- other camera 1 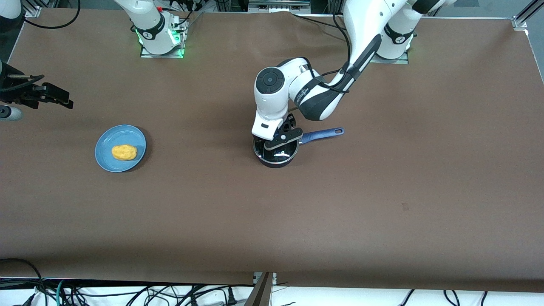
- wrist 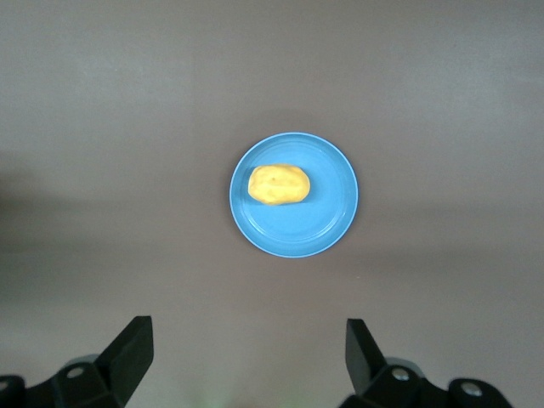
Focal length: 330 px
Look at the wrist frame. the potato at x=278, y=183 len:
9.0 centimetres
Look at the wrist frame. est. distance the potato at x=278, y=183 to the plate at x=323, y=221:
11.5 centimetres
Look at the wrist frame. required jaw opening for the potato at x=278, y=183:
5.8 centimetres
